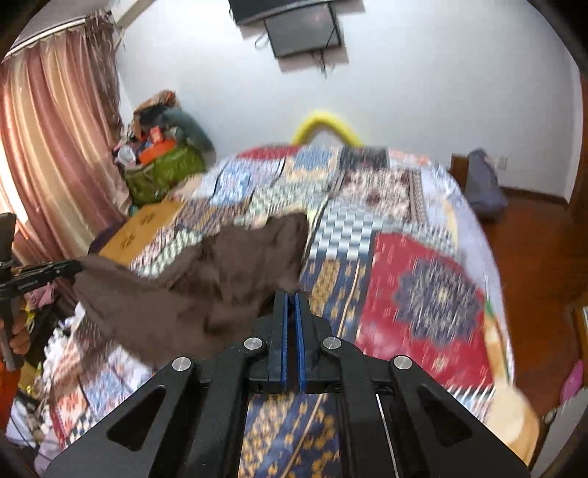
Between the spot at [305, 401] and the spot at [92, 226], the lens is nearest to the spot at [305, 401].
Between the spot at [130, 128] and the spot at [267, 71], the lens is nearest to the spot at [267, 71].
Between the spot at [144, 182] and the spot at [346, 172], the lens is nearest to the spot at [346, 172].
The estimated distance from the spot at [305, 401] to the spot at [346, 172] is 1.8 feet.
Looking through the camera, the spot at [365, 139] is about 4.1 feet away.
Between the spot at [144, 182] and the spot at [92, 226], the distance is 1.8 feet.
